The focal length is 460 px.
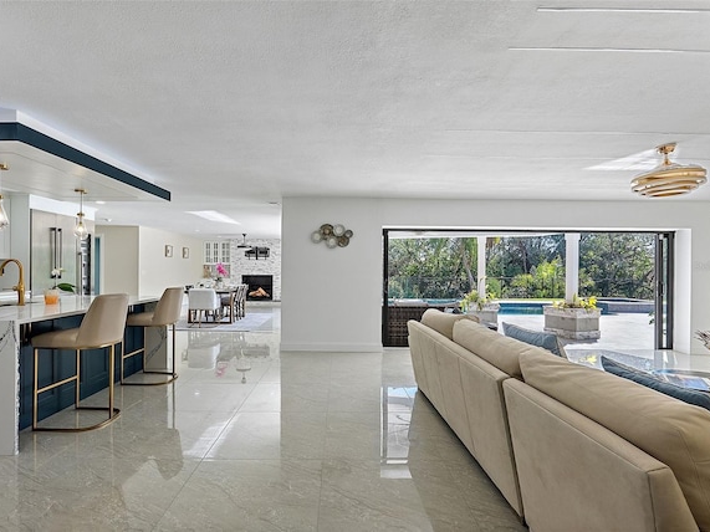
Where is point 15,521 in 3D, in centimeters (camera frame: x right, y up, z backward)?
(-161, -121, -213)

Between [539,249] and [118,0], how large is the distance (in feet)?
24.2

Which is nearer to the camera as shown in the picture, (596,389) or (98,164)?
(596,389)

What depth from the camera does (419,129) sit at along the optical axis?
350cm

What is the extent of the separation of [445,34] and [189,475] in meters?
2.70

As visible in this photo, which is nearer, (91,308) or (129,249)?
(91,308)

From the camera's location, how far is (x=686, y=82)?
267cm

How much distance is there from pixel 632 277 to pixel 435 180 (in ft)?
14.7

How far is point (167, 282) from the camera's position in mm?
13246

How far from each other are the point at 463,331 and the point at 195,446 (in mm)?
1970

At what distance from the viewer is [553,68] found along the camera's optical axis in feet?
8.14

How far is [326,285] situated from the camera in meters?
6.68

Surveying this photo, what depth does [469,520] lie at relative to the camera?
7.31 ft

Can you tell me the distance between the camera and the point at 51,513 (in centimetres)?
219

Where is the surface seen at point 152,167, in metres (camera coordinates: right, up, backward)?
(-2.14, 1.04, -4.76)

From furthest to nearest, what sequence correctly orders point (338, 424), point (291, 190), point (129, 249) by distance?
point (129, 249) > point (291, 190) > point (338, 424)

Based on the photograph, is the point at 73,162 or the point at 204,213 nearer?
the point at 73,162

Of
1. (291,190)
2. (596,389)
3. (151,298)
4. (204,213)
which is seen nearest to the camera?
(596,389)

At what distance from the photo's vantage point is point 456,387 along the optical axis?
115 inches

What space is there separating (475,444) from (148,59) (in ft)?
9.06

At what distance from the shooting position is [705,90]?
278cm

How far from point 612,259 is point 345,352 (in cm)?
488

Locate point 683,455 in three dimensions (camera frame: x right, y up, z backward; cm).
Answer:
(92, -53, -132)
